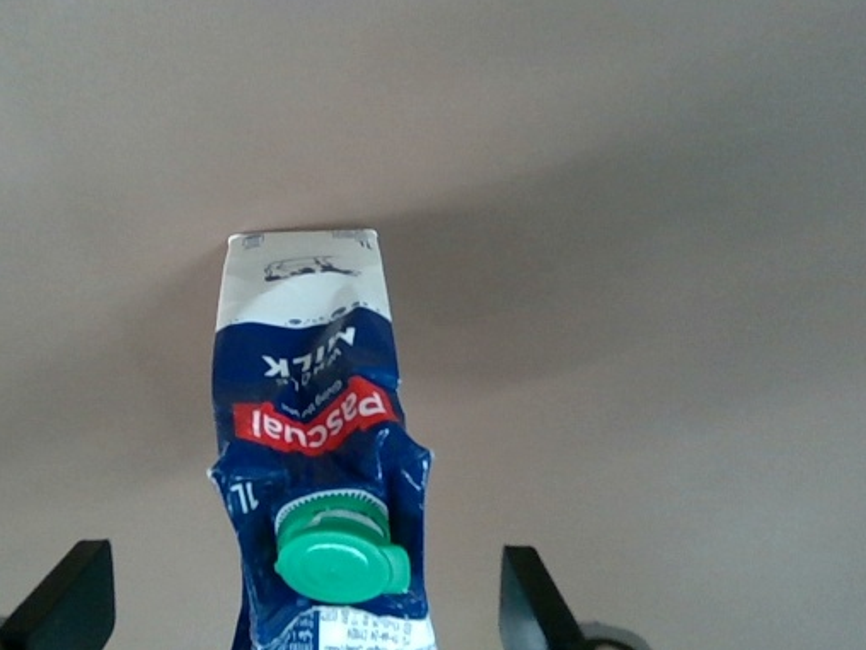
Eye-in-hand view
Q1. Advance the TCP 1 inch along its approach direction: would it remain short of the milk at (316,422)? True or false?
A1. True.

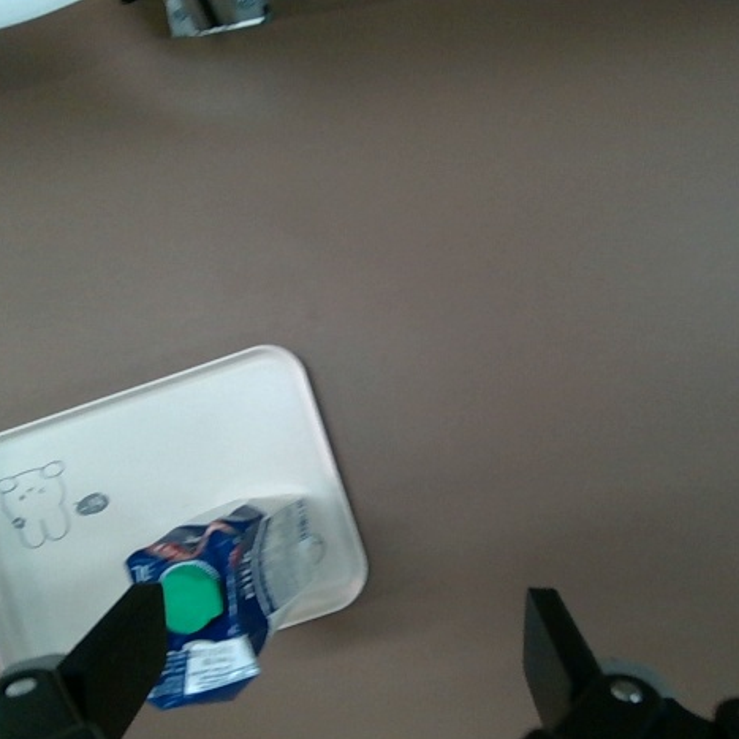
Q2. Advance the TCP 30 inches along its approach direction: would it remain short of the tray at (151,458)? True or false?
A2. False.

